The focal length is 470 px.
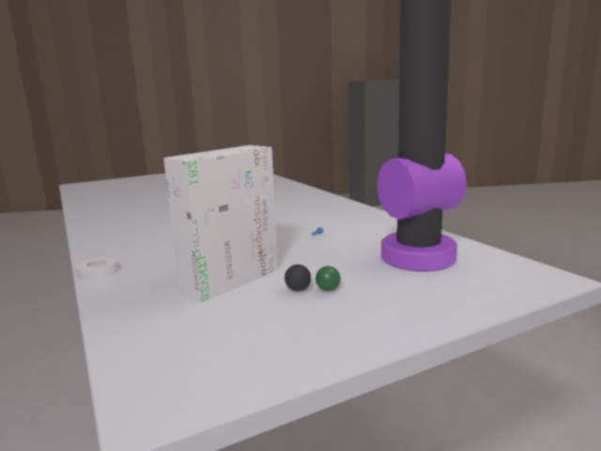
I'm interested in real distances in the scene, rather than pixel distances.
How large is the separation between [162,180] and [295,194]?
1.900ft

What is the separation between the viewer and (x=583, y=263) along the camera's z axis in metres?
2.452

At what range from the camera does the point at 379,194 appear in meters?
0.829

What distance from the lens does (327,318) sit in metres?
0.643

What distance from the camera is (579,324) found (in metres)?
1.844

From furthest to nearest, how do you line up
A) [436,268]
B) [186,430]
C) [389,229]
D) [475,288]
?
[389,229] > [436,268] > [475,288] > [186,430]

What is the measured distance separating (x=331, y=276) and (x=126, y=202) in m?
0.891

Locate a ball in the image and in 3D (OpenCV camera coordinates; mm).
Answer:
(298, 277), at (-4, 79, 707)

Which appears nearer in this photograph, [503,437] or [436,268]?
[436,268]

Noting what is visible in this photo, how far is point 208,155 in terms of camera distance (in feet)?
2.257

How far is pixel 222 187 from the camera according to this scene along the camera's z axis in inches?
27.47

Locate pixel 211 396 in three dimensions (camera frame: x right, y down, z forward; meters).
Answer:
(-0.092, 0.178, 0.485)

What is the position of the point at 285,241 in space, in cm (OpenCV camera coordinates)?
(-3.0, 3.4, 97.1)

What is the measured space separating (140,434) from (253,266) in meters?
0.367

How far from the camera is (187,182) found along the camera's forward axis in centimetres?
65.3

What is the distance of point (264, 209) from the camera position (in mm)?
770

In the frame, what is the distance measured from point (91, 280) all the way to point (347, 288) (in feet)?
1.440

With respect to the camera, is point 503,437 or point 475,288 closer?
point 475,288

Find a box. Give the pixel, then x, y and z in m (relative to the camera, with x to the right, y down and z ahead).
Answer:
(222,219), at (-0.118, -0.009, 0.708)
